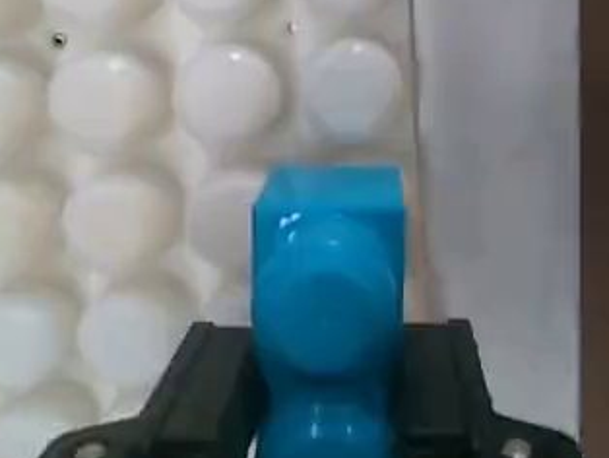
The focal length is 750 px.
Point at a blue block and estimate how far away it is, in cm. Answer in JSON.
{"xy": [326, 317], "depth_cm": 11.8}
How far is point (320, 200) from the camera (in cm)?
13.1
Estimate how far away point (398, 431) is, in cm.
10.9
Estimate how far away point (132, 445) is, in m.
0.098
